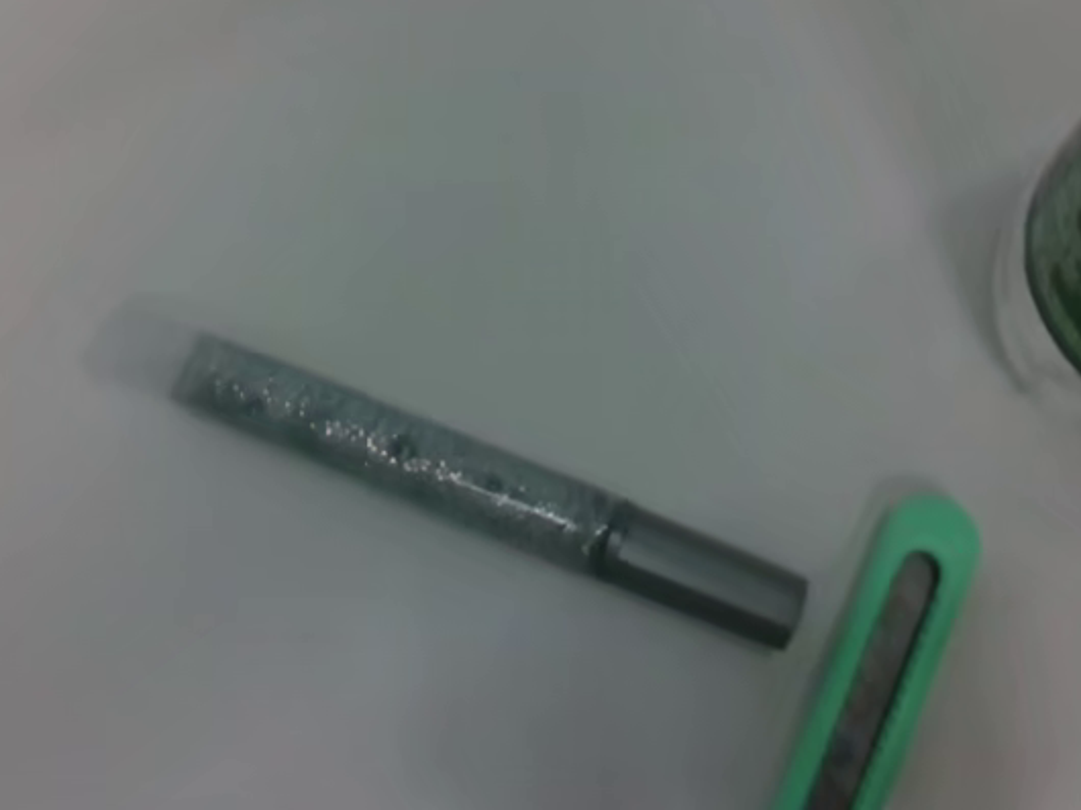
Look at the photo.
If the art knife at pixel (x=876, y=657) and the glue stick at pixel (x=459, y=474) were packed in a box in reverse order from how the photo shows them, which side would the glue stick at pixel (x=459, y=474) be on, left or right?
right
Excluding the object nearer the right edge of the view, which one remains, the glue stick at pixel (x=459, y=474) or the art knife at pixel (x=876, y=657)?
the glue stick
Scanning this photo from bottom to top, which of the glue stick at pixel (x=459, y=474) or the art knife at pixel (x=876, y=657) do you reach last?
the glue stick
